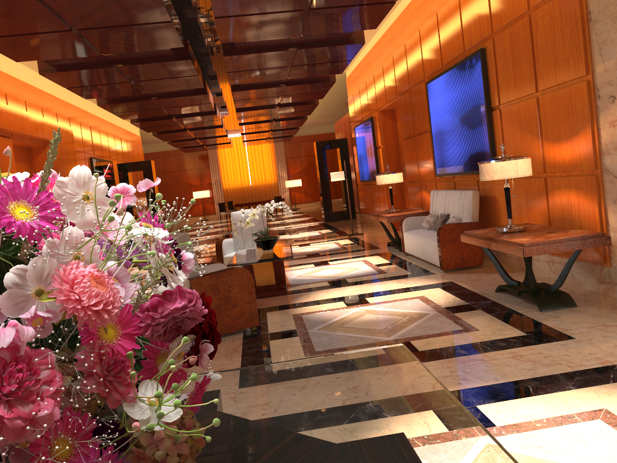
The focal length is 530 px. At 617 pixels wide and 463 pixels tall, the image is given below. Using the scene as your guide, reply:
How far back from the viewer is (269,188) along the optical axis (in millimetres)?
27608

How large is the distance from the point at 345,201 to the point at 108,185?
6.90 m

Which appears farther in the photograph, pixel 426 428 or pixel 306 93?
pixel 306 93

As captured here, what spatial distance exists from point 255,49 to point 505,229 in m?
4.85

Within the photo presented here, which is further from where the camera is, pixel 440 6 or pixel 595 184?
pixel 440 6

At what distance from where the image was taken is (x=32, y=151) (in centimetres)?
1079

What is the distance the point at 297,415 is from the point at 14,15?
5.60 metres

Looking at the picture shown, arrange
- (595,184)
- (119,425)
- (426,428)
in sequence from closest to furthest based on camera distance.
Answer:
(119,425) < (426,428) < (595,184)

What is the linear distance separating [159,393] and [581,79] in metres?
4.86

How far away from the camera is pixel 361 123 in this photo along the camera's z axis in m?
13.0

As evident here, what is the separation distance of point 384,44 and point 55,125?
6.93m

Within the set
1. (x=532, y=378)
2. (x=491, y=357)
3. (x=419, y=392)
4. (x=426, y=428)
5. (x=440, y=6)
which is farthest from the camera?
(x=440, y=6)

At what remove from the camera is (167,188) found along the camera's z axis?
2718cm

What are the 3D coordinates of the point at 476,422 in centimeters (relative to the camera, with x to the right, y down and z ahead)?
(34, 43, 108)

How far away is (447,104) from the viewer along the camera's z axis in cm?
744

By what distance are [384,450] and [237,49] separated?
299 inches

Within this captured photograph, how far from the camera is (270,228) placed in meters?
16.6

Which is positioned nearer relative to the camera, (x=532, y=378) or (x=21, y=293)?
(x=21, y=293)

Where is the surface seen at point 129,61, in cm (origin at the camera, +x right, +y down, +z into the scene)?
(-261, -218, 781)

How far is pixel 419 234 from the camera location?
7.36 meters

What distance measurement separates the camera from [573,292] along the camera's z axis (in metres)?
4.83

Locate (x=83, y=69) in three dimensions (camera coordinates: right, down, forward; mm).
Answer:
(-3264, -2037, 7745)

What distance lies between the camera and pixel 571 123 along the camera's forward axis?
475cm
